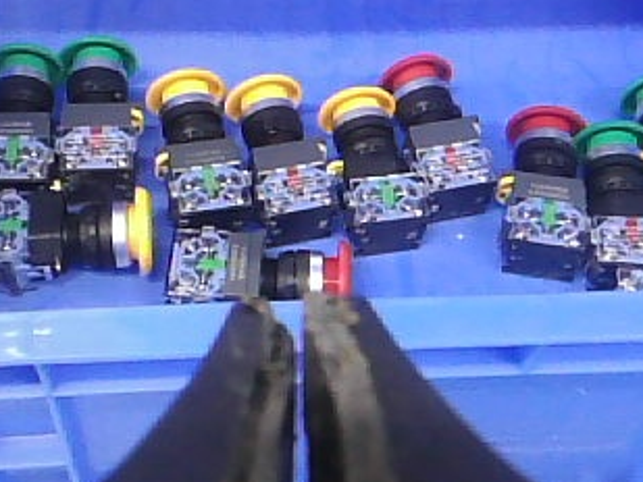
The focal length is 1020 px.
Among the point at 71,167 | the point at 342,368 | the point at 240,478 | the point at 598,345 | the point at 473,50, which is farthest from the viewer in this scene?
the point at 473,50

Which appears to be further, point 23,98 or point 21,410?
point 23,98

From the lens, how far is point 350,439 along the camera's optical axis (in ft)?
0.283

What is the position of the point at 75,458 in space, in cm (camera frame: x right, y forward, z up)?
(-7.5, 31.9, -6.6)

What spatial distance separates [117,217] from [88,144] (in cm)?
4.2

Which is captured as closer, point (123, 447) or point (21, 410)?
point (21, 410)

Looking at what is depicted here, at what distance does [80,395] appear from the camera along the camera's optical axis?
0.937 feet

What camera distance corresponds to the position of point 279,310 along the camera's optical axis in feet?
0.877

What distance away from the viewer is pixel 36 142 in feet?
1.475

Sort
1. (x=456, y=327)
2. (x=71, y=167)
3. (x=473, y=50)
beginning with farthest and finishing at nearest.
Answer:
(x=473, y=50)
(x=71, y=167)
(x=456, y=327)

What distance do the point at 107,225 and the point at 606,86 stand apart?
27.3 cm

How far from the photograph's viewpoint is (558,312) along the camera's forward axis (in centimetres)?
27.7

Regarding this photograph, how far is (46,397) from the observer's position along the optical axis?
28.3 centimetres

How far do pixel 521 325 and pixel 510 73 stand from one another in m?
0.290

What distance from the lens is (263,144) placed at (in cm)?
46.6

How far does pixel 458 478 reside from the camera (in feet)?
0.256

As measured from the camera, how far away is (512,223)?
1.489 ft

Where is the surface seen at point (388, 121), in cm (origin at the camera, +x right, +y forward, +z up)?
(3.1, 47.8, 5.6)

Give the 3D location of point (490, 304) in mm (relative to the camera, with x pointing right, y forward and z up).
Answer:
(45, 277, -17)

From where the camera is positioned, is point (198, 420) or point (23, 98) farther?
point (23, 98)

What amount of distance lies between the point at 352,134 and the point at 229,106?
59 millimetres

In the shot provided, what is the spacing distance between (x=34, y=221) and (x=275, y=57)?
0.168 meters

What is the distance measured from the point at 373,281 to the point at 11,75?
0.632 feet
